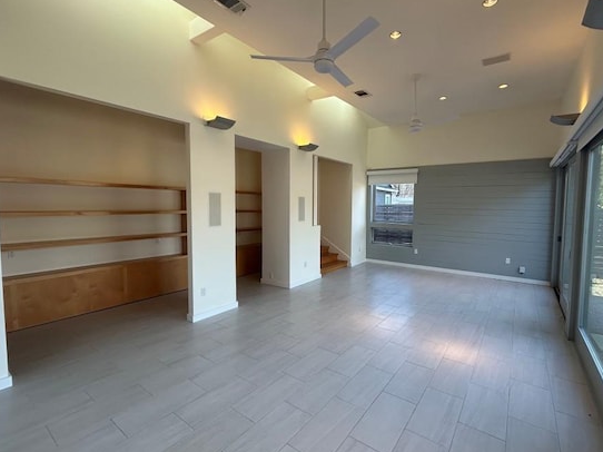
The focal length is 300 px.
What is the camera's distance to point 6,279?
394cm

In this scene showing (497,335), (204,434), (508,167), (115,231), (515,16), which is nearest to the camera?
(204,434)

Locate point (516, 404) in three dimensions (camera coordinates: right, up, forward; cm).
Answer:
(177, -146, 233)

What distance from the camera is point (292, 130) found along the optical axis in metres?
5.57

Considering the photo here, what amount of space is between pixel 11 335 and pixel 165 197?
9.44 ft

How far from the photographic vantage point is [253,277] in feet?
22.0

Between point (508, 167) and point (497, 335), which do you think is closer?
point (497, 335)

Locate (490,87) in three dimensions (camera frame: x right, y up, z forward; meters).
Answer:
(3.12, 2.29, 4.70)

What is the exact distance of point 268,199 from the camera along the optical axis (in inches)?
234

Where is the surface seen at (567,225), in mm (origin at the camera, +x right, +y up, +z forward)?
(4421, 13, 4649)

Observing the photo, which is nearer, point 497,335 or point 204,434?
point 204,434

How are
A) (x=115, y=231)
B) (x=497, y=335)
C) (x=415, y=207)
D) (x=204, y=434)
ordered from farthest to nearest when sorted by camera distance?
(x=415, y=207) > (x=115, y=231) > (x=497, y=335) > (x=204, y=434)

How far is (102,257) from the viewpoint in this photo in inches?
196

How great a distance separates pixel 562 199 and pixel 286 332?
564cm

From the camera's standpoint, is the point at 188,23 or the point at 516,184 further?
the point at 516,184

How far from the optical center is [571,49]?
349 centimetres

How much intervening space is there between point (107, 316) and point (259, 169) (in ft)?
14.5

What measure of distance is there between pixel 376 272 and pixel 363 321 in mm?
3143

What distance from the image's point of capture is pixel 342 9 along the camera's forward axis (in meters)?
2.88

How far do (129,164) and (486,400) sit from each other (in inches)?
228

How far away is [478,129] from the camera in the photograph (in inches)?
253

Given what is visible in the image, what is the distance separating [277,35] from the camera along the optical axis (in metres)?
3.37

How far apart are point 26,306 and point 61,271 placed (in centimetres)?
59
